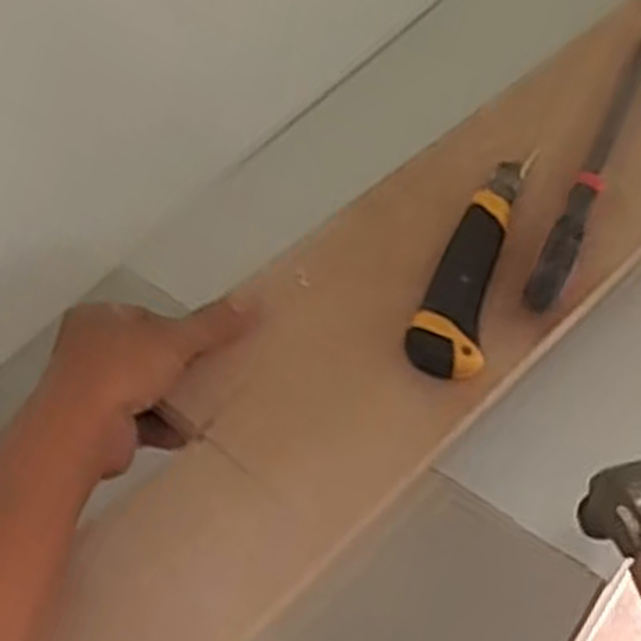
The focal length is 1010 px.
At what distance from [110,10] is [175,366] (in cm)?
22.7

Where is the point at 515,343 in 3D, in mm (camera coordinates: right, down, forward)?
(107, 13, 553)

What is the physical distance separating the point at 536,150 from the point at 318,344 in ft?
0.684

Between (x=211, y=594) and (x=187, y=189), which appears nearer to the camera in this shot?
(x=211, y=594)

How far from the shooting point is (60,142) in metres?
0.596

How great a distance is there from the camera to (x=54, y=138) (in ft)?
1.941

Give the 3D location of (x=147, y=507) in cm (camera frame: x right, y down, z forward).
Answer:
(-8.2, 8.9, 48.3)

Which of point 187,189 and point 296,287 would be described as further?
point 187,189

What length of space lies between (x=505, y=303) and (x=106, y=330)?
0.221 metres

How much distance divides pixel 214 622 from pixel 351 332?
0.175m

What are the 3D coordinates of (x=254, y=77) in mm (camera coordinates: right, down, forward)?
(-45, -168, 708)

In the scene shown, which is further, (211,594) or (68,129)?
(68,129)

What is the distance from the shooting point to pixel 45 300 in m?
0.616

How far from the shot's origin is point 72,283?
2.076 feet

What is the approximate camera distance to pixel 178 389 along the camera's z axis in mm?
520

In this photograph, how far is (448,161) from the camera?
0.635 meters

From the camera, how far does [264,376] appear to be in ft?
1.743

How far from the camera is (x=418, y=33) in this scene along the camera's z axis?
793 millimetres

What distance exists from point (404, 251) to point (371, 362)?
0.078 metres

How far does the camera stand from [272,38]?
27.93 inches

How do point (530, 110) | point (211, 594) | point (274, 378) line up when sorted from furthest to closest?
point (530, 110) → point (274, 378) → point (211, 594)

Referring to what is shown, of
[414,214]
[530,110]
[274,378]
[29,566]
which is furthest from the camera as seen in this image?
[530,110]

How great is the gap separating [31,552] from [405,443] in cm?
19.2
